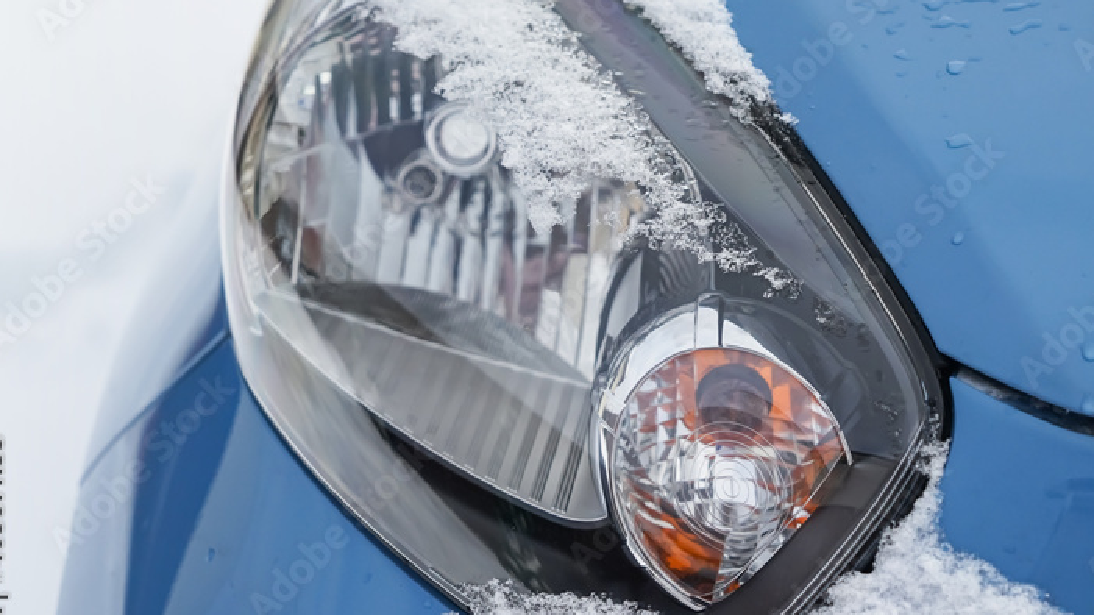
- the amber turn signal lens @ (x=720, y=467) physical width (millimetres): 105
